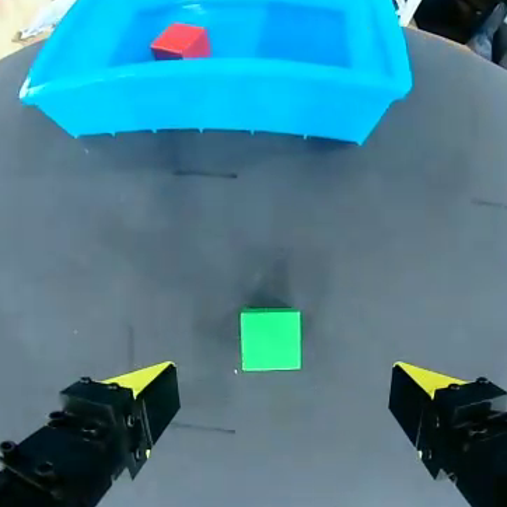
**Reading the picture as a north-up map, is the green cube @ x=268, y=329 further north than the red cube @ x=184, y=41?**
No

**Wedging a spacer between the red cube @ x=184, y=41 and the green cube @ x=268, y=329, should it be placed just left or right of the green cube @ x=268, y=329 in the image?**
Left

**Which object has less sideways clearance from the picture's right border, the red cube @ x=184, y=41 or the green cube @ x=268, y=329?**
The green cube

